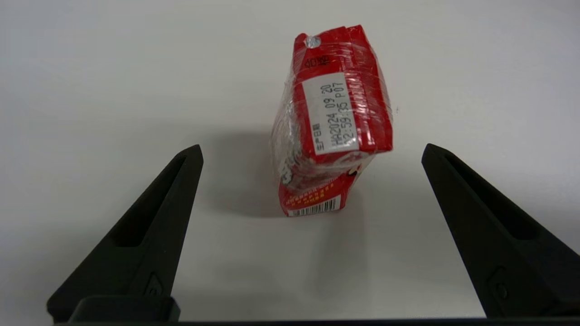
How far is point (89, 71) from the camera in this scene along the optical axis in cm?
20.2

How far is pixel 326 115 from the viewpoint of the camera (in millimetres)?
96

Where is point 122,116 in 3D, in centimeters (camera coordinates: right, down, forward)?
(-11.2, -3.3, 18.8)

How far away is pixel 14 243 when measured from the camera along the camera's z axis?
15.7 cm

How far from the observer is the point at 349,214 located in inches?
6.48

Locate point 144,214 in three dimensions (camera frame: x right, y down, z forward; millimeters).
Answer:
(-44, 14, 85)

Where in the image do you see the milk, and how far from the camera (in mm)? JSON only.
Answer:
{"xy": [333, 122], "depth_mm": 95}

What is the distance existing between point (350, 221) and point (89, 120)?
176 millimetres

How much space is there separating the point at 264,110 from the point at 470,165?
13.2cm

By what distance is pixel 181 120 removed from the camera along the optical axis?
18.7cm

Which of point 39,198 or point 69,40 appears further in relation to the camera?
point 69,40

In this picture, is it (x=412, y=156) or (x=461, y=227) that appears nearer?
(x=461, y=227)

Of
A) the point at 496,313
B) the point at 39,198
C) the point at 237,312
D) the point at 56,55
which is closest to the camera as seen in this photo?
the point at 496,313

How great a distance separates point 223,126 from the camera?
0.19 metres

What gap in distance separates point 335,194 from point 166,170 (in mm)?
74

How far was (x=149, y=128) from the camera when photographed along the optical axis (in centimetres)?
18.5

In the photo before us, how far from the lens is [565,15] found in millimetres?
224

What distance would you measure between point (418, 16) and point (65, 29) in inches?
10.53
